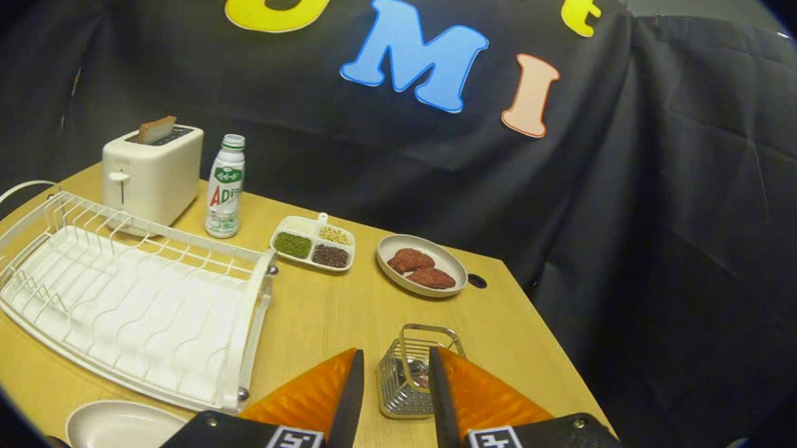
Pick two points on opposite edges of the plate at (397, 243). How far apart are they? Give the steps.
Physical size: about 19.9 cm
Edge pixels: (376, 248), (465, 284)
Size in the image = sqrt((465 - 376)^2 + (284 - 248)^2) = 96 px
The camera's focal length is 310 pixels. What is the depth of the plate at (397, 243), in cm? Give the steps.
Distance from the camera = focal length * physical size / size in the image = 310 * 19.9 / 96 = 64.3 cm
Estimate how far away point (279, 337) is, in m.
0.345
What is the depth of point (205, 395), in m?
0.215
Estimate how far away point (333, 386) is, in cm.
10.2
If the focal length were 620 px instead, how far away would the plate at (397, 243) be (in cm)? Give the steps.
Distance from the camera = focal length * physical size / size in the image = 620 * 19.9 / 96 = 128.5 cm
